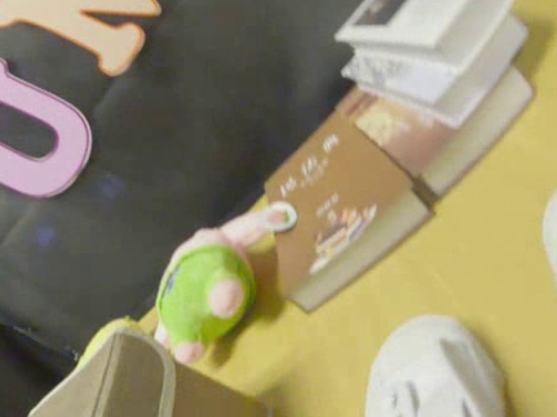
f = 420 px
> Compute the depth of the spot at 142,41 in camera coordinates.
~71.0 centimeters
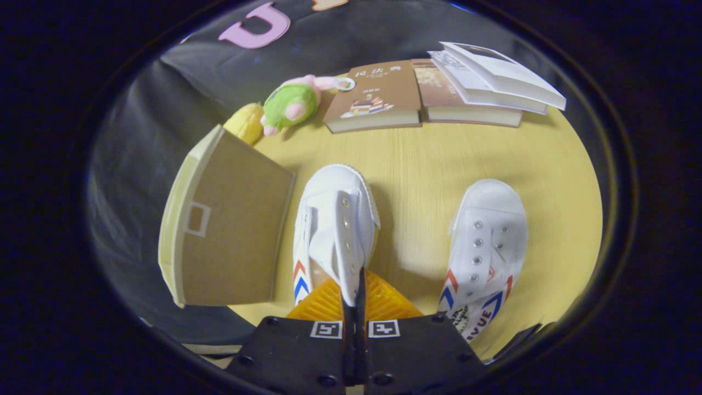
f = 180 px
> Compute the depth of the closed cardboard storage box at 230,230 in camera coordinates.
~19.5 centimeters
